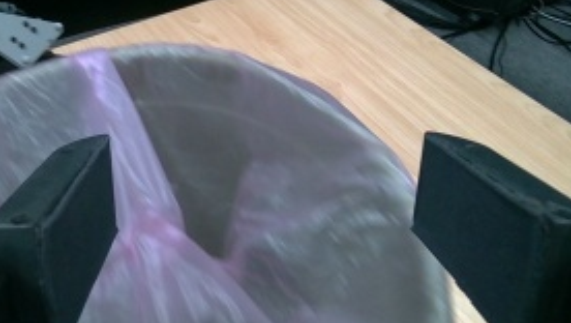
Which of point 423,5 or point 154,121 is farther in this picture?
point 423,5

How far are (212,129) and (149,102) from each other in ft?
0.118

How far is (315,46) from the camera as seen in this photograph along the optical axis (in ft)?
1.826

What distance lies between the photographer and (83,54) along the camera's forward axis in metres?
0.207

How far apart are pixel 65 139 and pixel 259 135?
97 mm

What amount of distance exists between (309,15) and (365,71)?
12.8 centimetres

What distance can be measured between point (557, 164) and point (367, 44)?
23.9cm

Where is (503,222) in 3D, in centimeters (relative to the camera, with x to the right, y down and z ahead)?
(3.5, 1.0, 7.9)

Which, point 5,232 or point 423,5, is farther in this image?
point 423,5

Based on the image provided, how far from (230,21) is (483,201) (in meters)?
0.540

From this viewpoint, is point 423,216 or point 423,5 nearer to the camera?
point 423,216

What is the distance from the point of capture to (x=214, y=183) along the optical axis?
24.8 cm

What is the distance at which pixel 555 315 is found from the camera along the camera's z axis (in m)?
0.077

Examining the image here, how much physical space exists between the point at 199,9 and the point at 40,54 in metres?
0.296

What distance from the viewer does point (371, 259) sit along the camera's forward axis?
17.6cm

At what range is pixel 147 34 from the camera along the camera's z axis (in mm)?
548

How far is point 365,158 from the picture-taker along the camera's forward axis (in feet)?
0.613

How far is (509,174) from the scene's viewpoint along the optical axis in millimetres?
86

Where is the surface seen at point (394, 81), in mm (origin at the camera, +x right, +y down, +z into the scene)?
(122, -91, 526)

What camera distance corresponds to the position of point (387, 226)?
176 millimetres

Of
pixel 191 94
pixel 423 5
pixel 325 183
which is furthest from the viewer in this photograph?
pixel 423 5

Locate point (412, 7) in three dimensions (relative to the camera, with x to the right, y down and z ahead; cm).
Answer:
(48.2, -59.2, 175.6)

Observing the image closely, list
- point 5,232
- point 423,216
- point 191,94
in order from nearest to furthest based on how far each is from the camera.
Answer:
1. point 5,232
2. point 423,216
3. point 191,94
